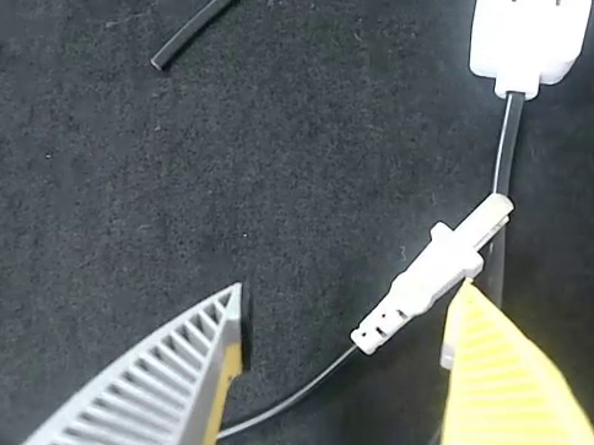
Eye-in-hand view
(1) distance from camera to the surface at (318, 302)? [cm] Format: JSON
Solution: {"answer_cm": 16}
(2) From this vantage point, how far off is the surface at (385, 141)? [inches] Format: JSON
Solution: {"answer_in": 7}
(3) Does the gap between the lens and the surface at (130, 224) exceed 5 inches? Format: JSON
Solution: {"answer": true}
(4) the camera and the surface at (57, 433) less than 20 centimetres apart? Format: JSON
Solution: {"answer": true}
